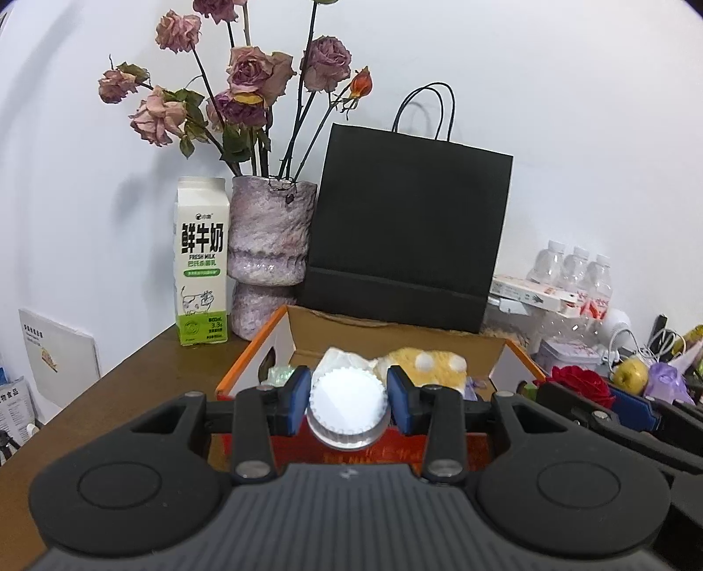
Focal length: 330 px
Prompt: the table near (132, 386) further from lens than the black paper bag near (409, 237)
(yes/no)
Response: no

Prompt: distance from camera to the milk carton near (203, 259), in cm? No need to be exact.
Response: roughly 41 centimetres

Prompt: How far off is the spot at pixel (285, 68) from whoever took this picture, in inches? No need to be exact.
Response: roughly 12 inches

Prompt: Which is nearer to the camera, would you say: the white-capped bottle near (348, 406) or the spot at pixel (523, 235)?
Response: the white-capped bottle near (348, 406)

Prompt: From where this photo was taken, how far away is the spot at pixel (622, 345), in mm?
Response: roughly 491 millimetres

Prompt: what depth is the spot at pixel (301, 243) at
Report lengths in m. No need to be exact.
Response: roughly 0.45 metres

